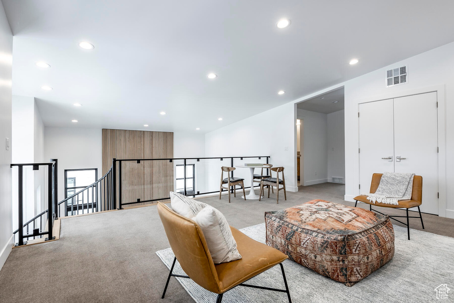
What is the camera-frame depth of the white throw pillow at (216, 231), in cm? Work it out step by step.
Edge pixels: (203, 208), (230, 261)
True size across the view ≈ 33.1 cm
Size in pixels = √((230 − 203)² + (261 − 208)²) = 59 px
Focal length ≈ 210 px
Distance from the camera = focal length × true size ÷ size in pixels = 210 × 33.1 ÷ 59 = 117.8 cm
